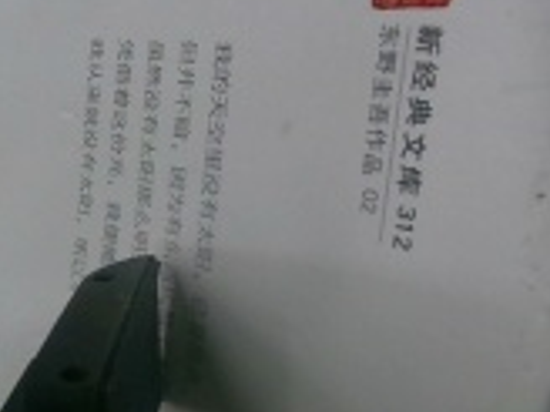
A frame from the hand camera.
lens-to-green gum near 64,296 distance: Can't see any green gum.
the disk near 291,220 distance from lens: Not in this picture.
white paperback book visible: Yes.
